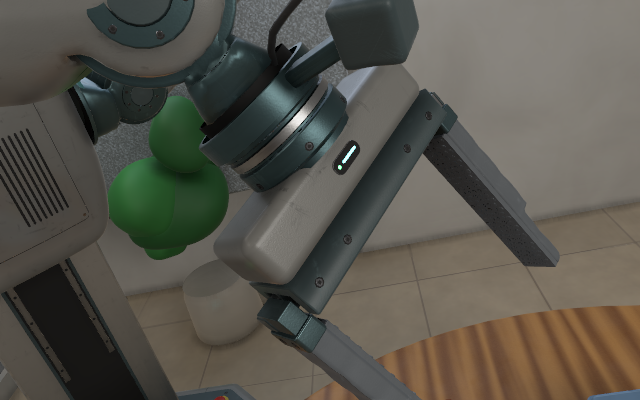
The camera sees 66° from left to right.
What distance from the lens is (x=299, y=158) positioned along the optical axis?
21.5 cm

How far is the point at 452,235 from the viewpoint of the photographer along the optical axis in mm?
2126

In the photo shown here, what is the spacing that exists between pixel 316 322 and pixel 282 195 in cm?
6.0

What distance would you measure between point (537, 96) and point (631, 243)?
637mm

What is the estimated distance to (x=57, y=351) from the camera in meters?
0.945

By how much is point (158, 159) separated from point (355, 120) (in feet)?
4.508

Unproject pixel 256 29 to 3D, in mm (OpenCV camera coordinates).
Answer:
(-210, -565, 1644)

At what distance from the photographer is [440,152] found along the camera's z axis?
11.41 inches

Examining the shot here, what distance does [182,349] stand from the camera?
1.894m

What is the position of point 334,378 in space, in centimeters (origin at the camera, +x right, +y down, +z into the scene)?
(0.7, 9.0, 25.0)

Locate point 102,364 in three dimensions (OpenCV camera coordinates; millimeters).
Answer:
(-443, 335, 1011)

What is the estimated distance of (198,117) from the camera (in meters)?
1.520

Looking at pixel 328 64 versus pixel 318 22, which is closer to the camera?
pixel 328 64

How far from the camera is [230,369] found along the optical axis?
1.737 m

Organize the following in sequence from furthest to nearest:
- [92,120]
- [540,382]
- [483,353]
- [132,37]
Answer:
[92,120] > [483,353] > [540,382] > [132,37]

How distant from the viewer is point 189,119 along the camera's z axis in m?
1.490

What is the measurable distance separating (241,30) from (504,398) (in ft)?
4.666

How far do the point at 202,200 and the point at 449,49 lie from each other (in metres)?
1.013

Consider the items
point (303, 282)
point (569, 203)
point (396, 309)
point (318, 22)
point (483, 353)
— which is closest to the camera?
point (303, 282)

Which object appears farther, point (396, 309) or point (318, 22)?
point (396, 309)

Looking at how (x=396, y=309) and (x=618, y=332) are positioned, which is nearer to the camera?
(x=618, y=332)

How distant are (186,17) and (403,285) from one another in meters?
1.814

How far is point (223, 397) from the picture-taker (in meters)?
1.266
